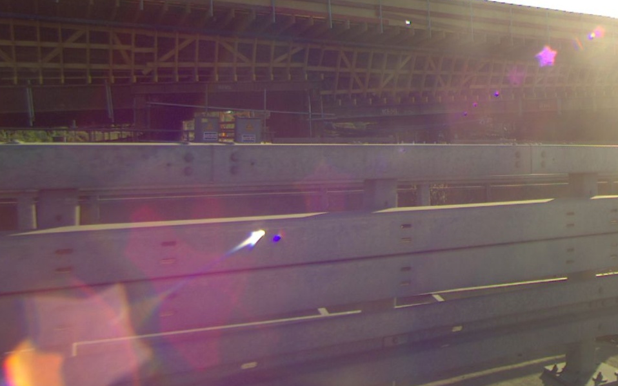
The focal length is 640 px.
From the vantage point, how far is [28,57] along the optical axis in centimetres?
2162

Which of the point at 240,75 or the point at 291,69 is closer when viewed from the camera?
the point at 240,75

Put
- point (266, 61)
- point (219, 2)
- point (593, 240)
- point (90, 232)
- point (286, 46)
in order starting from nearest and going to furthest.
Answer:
point (593, 240), point (90, 232), point (219, 2), point (266, 61), point (286, 46)

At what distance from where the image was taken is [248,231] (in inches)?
102

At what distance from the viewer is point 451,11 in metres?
21.3

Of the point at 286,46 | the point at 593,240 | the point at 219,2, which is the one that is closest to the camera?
the point at 593,240

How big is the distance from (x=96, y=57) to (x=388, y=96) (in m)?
10.00

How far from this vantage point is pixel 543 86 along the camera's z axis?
26.4 m

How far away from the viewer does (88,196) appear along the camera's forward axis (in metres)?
2.56

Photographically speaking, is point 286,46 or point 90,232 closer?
point 90,232

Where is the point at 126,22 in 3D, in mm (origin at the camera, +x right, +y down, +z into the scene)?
(-5162, -4776, 19256)

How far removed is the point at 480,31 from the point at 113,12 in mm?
11957

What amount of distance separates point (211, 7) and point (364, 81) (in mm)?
6466

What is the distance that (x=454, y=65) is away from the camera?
87.0 ft

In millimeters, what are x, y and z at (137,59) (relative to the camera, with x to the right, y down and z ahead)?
(-5125, -3953, 20424)

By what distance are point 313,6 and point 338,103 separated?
4.44 meters

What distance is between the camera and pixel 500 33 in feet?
73.2

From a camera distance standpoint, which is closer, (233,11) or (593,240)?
(593,240)

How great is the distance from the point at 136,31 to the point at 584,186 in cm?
2074

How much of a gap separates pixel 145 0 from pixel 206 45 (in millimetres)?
4493

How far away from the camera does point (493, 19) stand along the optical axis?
72.1 ft

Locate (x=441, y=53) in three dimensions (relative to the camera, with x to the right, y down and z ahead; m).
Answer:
(5.41, -5.48, 25.32)

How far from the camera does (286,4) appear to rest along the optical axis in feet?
63.0
